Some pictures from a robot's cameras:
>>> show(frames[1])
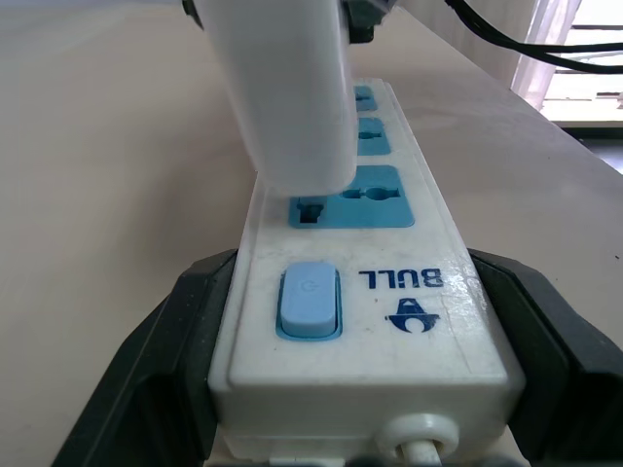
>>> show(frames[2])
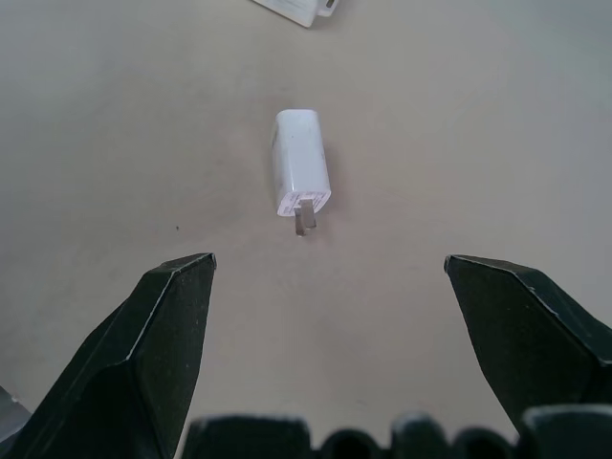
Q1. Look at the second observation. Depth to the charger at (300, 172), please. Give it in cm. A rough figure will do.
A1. about 19 cm

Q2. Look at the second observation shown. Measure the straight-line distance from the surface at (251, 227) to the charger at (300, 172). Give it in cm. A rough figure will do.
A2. about 5 cm

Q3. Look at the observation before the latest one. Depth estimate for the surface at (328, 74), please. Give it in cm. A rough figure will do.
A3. about 6 cm

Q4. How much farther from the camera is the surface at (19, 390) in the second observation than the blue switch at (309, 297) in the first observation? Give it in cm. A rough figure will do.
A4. 9 cm

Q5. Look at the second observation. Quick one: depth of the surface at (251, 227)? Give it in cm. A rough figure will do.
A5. about 22 cm

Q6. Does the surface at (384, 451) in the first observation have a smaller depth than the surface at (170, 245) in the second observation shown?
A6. yes

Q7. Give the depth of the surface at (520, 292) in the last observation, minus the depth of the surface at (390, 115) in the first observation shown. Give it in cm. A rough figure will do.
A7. -9 cm

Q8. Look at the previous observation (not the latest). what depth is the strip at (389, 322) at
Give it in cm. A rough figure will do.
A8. about 7 cm

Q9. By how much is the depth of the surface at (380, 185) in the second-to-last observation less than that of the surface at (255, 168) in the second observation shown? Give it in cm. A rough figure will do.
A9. 11 cm

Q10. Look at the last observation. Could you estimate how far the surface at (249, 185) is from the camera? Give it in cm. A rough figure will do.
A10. about 22 cm

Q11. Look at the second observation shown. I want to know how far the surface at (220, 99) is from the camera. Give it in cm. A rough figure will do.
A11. about 23 cm

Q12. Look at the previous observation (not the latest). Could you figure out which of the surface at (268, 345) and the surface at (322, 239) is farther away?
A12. the surface at (322, 239)

